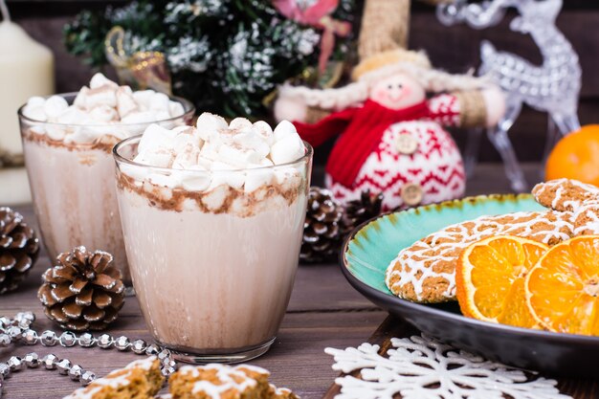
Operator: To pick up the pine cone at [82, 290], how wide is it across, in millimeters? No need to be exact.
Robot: I'd say 41 mm.
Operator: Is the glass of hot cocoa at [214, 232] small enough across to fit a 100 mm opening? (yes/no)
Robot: Yes
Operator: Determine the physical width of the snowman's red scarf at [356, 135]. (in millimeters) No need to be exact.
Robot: Close to 33 mm.
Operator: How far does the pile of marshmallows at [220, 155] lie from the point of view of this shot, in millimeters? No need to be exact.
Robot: Close to 550 mm.
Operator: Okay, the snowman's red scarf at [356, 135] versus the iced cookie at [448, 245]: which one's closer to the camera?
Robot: It's the iced cookie.
